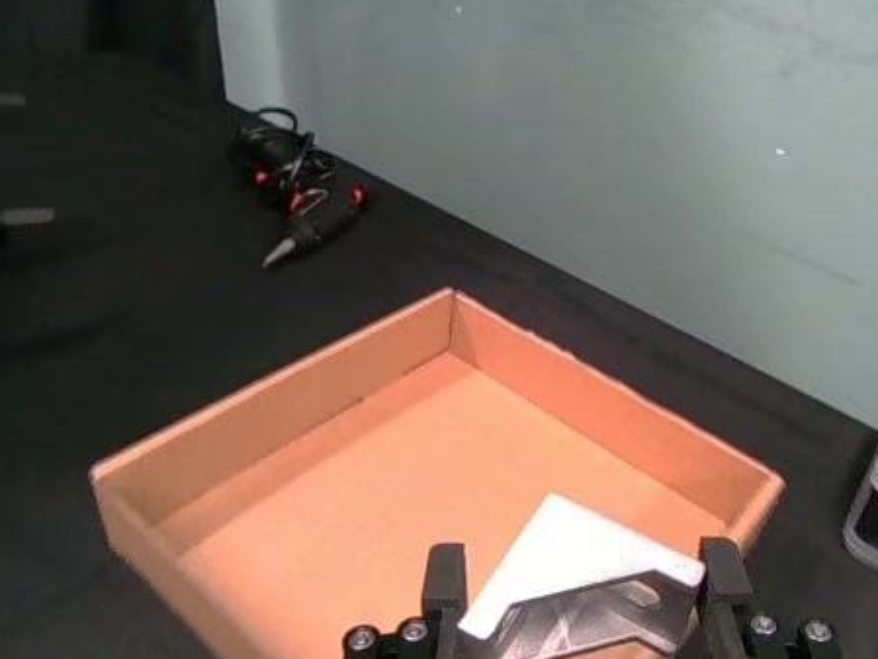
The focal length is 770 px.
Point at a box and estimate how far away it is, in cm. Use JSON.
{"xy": [280, 515], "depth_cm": 33.3}
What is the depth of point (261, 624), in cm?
28.8
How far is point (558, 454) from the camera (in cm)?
38.9
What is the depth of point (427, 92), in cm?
94.9
